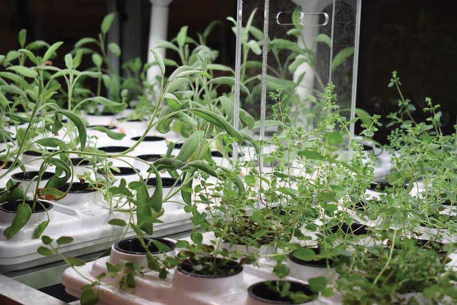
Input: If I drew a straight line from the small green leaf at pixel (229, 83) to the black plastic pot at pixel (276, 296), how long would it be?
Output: 431mm.
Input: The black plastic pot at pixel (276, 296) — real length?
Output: 60mm.
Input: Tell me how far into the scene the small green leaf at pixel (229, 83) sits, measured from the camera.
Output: 1145mm.
